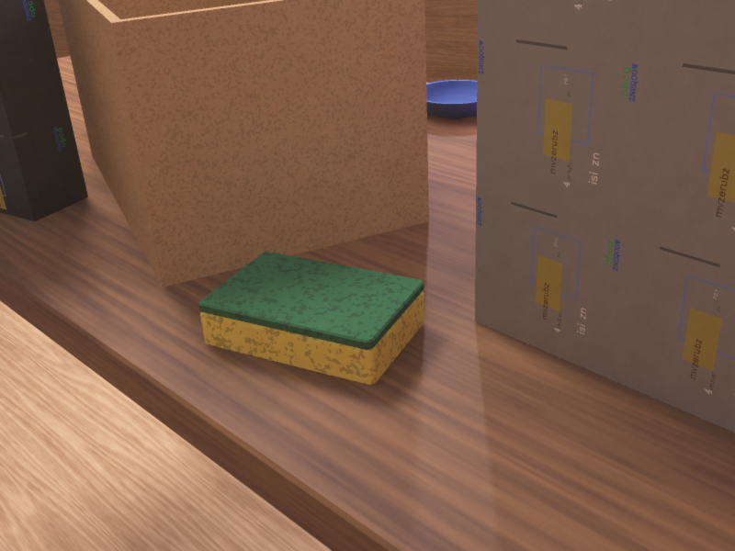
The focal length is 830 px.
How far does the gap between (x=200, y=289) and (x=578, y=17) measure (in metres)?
0.293

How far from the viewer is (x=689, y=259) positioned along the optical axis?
1.213 ft

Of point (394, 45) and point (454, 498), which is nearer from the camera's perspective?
point (454, 498)

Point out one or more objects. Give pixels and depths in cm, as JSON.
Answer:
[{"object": "sponge", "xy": [315, 315], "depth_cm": 44.6}, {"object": "bowl", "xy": [452, 95], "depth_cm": 87.3}]

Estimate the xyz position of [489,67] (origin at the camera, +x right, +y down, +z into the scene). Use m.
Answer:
(0.060, -0.103, 0.411)

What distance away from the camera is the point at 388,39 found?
21.33 inches

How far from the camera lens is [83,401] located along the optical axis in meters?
1.778

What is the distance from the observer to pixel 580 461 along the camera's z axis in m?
0.375

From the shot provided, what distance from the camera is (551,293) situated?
0.435 m

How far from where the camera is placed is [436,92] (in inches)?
34.31

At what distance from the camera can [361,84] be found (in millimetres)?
547

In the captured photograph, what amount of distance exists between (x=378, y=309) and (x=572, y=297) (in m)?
0.102

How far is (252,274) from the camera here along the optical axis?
0.492 metres

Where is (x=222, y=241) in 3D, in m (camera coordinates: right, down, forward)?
(-0.096, -0.022, 0.550)

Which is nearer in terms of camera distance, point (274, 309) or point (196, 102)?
point (274, 309)

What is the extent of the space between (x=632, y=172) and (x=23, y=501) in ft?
4.715

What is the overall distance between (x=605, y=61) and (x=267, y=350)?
22.8cm

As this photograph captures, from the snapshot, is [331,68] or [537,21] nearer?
[537,21]
